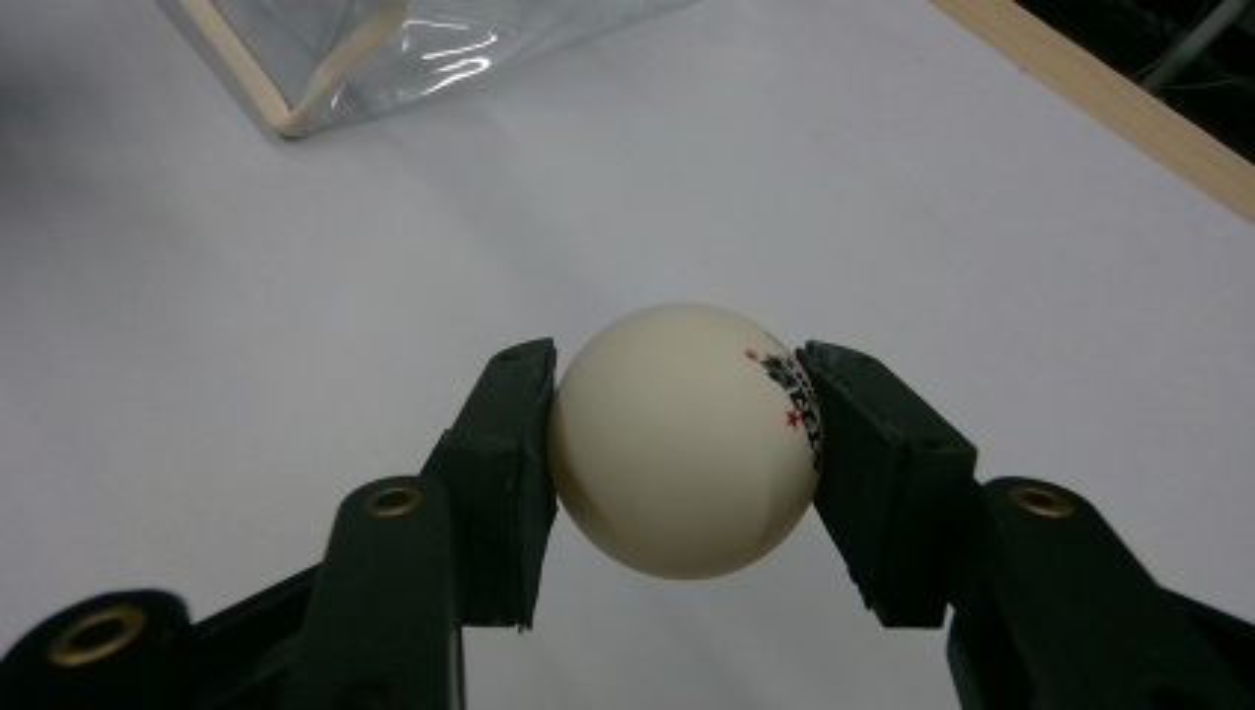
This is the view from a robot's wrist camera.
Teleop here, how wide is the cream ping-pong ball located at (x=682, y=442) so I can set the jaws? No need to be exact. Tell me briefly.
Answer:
About 3 cm, judging by the image.
